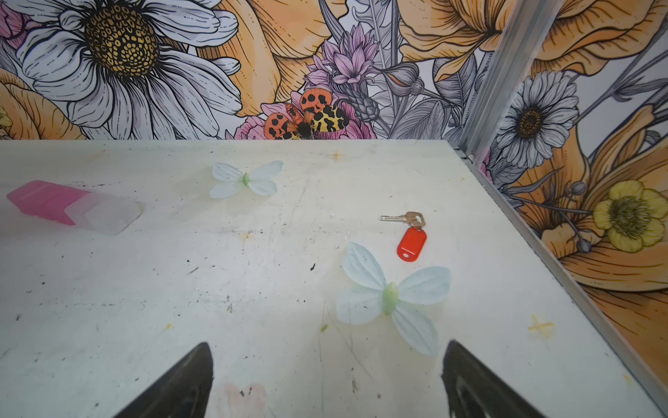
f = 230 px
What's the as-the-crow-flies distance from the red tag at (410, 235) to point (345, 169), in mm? Approx. 137 millimetres
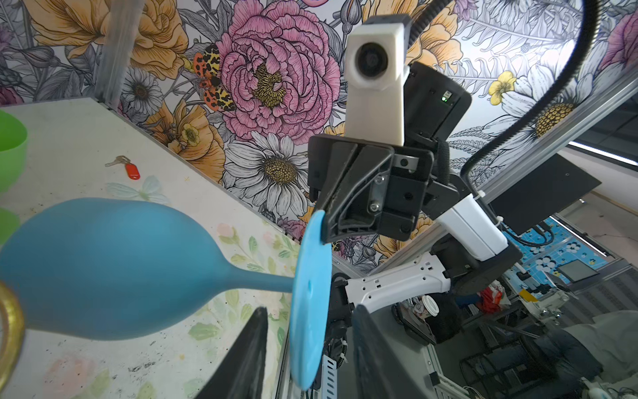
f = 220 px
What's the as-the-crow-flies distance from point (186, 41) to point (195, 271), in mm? Approx. 677 millimetres
